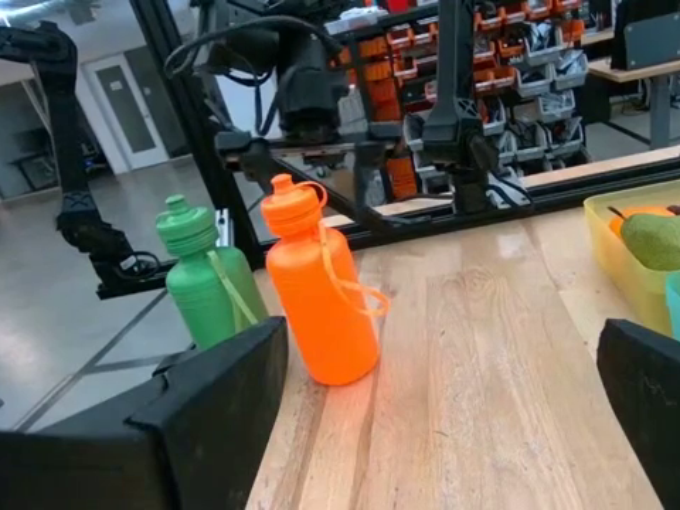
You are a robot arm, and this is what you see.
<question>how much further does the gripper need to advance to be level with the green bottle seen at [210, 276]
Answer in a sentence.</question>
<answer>The remaining forward travel before the fingers are even with the green bottle seen at [210, 276] is 27.0 centimetres.</answer>
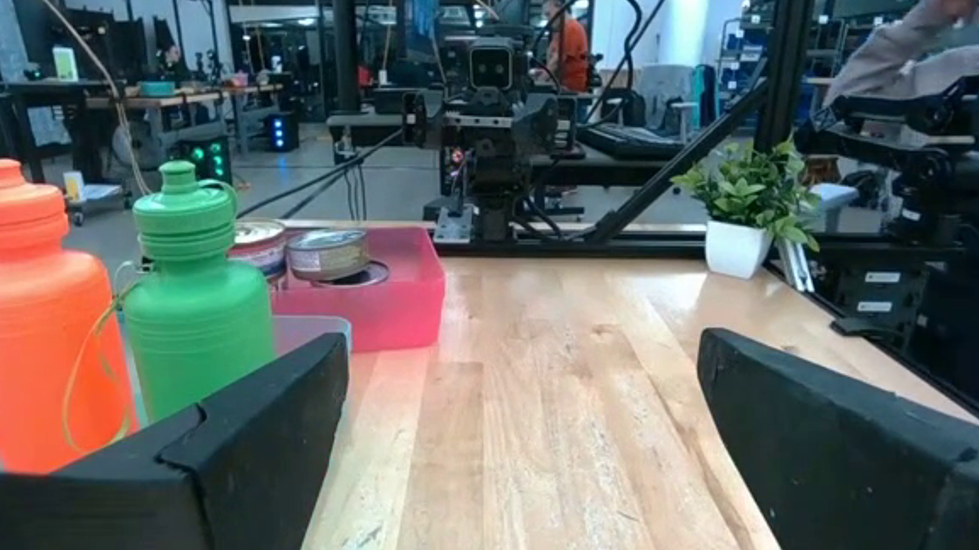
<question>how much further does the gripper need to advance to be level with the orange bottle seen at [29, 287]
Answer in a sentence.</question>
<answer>The remaining forward travel before the fingers are even with the orange bottle seen at [29, 287] is 16.6 centimetres.</answer>
